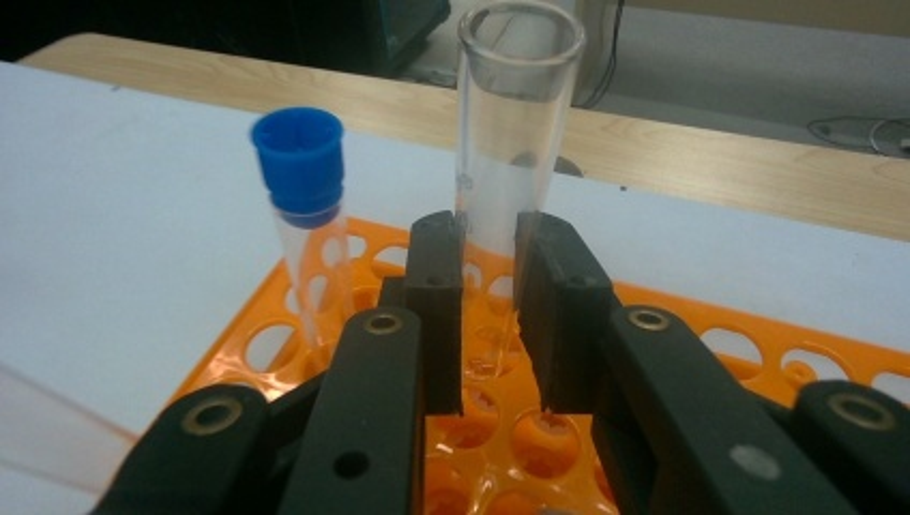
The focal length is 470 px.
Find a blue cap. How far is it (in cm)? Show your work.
Position in the image: (299, 134)
Endpoints: (297, 108), (297, 213)
Apparent size = 213 - 108 = 105 px
Actual size: about 2.0 cm
Distance = focal length * actual size / apparent size = 470 * 2.0 / 105 = 9.0 cm
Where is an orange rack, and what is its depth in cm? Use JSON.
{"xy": [514, 464], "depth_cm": 12.3}
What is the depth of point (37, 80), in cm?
39.4
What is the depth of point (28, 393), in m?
0.088
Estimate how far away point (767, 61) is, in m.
1.593
